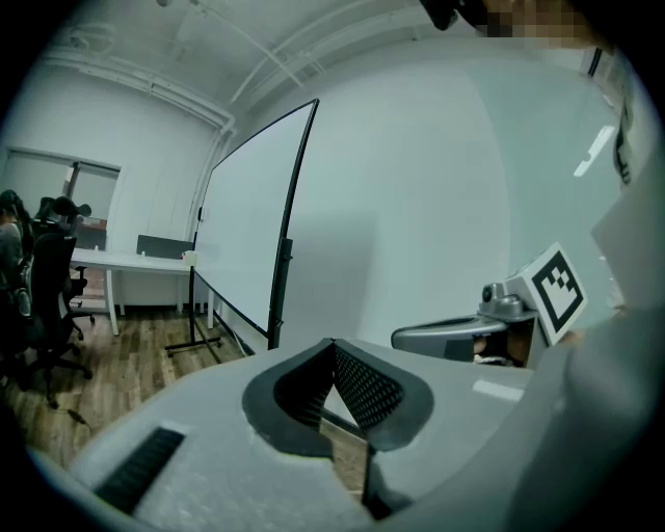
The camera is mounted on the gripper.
I'd like the distance from the camera to the spot at pixel (307, 195). Use a full sentence. -> The estimated depth of the spot at pixel (307, 195) from the camera is 107.8 cm.
how far is the spot at pixel (354, 253) from the spot at pixel (387, 302) in real life
Use a full sentence. -> In the real scene, the spot at pixel (387, 302) and the spot at pixel (354, 253) are separated by 31.1 cm, point to point.
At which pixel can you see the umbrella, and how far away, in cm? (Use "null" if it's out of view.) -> null
Give a pixel on a whiteboard, and its distance along the optical axis in cm. (Use "null" if it's out of view.) -> (245, 228), 58.3 cm
